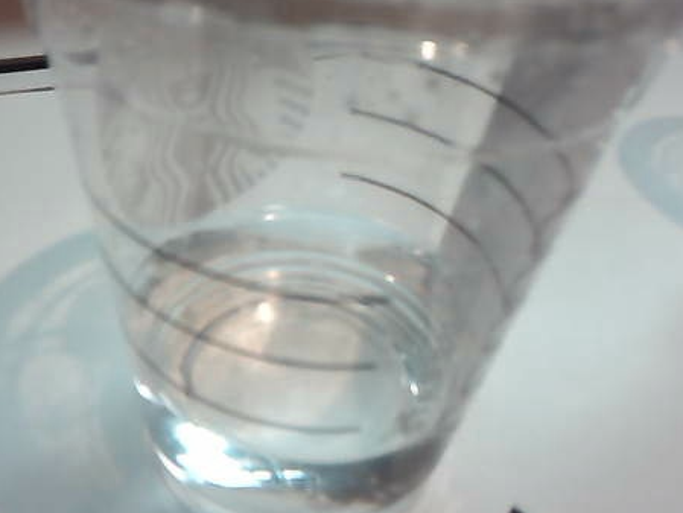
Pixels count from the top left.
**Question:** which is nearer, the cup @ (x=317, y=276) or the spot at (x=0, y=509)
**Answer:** the spot at (x=0, y=509)

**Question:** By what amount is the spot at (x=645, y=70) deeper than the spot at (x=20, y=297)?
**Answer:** 168 mm

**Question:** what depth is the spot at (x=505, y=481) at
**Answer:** 143 mm

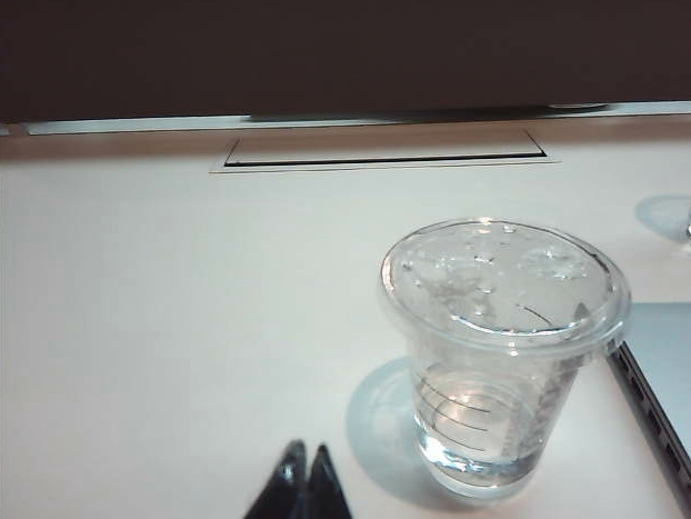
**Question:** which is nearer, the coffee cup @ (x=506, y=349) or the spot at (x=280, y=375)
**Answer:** the coffee cup @ (x=506, y=349)

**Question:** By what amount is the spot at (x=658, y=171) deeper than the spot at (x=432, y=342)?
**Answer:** 353 mm

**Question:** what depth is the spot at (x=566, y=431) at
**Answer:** 263 mm

